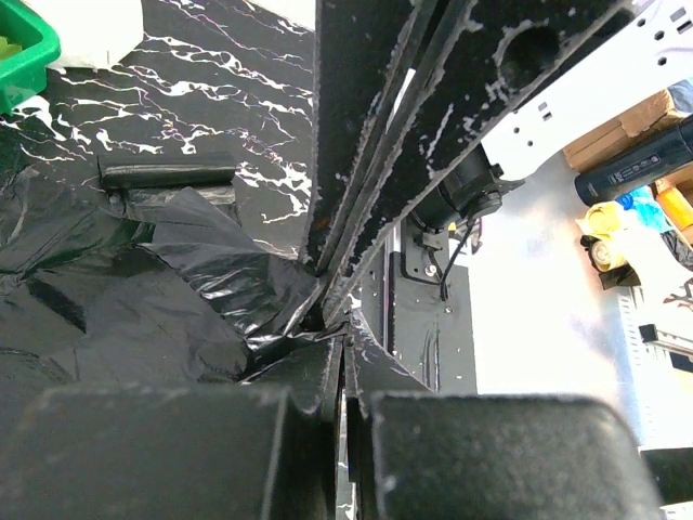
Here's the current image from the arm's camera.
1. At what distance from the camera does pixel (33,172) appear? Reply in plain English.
The distance between the lens and pixel (33,172) is 35.9 centimetres.
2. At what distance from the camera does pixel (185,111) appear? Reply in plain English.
The distance between the lens and pixel (185,111) is 44.9 centimetres.
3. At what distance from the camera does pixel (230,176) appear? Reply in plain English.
The distance between the lens and pixel (230,176) is 43.1 centimetres.
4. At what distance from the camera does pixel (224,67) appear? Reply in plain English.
The distance between the lens and pixel (224,67) is 49.3 centimetres.
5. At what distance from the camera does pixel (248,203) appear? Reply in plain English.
The distance between the lens and pixel (248,203) is 44.9 centimetres.
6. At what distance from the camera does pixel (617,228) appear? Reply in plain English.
The distance between the lens and pixel (617,228) is 71.3 centimetres.
